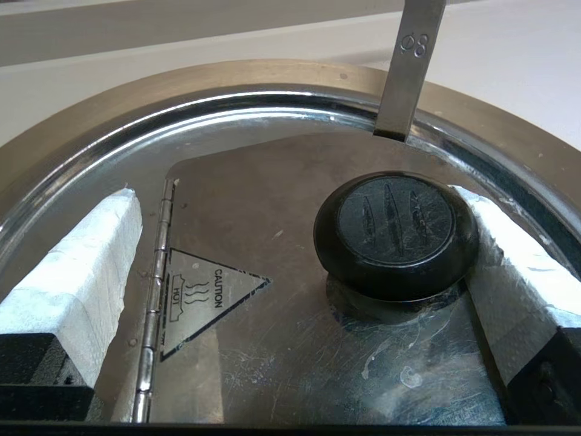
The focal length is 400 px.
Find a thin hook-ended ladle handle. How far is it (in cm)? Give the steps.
Pixel: (405, 103)
Edge pixels: (390, 62), (426, 71)
Apparent size = √((426 − 390)² + (71 − 62)²) = 37 px
True size ≈ 1.5 cm
Distance from the camera = focal length × true size / apparent size = 400 × 1.5 / 37 = 16.2 cm
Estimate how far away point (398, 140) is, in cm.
18.0
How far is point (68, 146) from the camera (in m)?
0.179
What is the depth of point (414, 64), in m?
0.168
